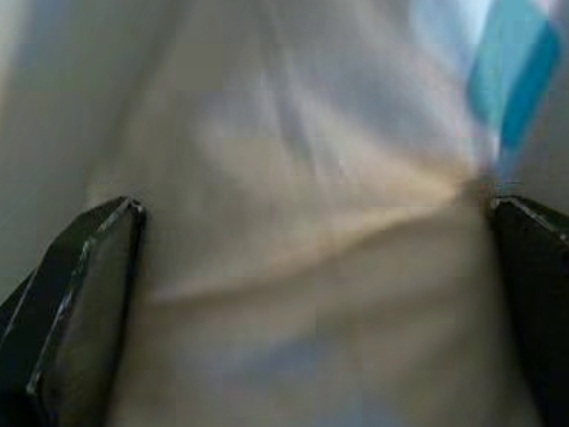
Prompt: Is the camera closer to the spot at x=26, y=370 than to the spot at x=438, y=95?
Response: yes

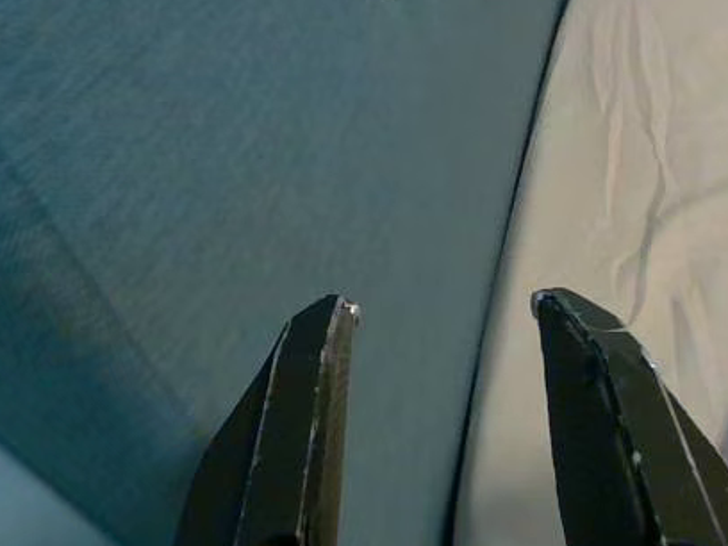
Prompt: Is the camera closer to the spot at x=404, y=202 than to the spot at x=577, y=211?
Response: yes

